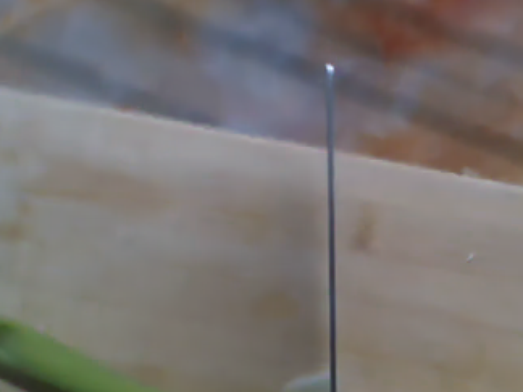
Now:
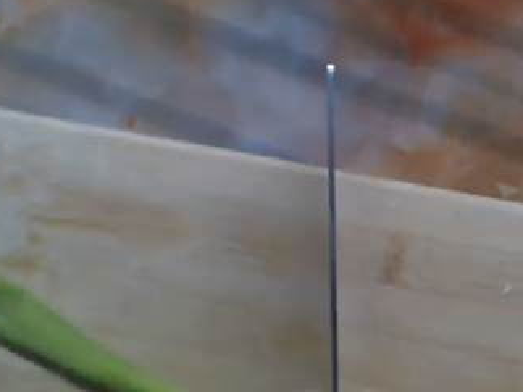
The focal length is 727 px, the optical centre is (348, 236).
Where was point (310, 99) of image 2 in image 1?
[293, 91]
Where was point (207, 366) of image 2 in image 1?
[185, 331]
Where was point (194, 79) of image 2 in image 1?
[185, 71]
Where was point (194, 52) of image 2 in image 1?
[186, 48]
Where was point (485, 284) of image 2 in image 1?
[452, 252]
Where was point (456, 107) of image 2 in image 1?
[424, 99]
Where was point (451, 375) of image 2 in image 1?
[420, 338]
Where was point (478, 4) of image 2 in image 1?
[443, 10]
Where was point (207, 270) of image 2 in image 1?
[189, 238]
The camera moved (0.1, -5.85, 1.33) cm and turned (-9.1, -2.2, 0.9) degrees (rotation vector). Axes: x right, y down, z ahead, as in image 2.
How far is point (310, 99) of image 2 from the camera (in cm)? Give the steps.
In image 1: (293, 91)
Lens distortion: small
Without the rotation = (293, 91) rotated by (9.1, 2.2, -0.9) degrees = (316, -33)
Parallax in y = -33 - 99 = -132 px
Pixels from centre = -33 - 236 = -269 px
Depth = (focal length * move down - pixels from centre * move ahead) / parallax = (727 * (-5.85) - (-269) * 1.33) / (-132) = (-4252.95 - (-357.77)) / (-132) = -3895.18 / (-132) = 29.5 cm
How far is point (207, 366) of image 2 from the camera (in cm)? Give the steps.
In image 1: (185, 331)
Lens distortion: small
Without the rotation = (185, 331) rotated by (9.1, 2.2, -0.9) degrees = (216, 217)
Parallax in y = 217 - 366 = -149 px
Pixels from centre = 217 - 236 = -19 px
Depth = (focal length * move down - pixels from centre * move ahead) / parallax = (727 * (-5.85) - (-19) * 1.33) / (-149) = (-4252.95 - (-25.27)) / (-149) = -4227.68 / (-149) = 28.4 cm
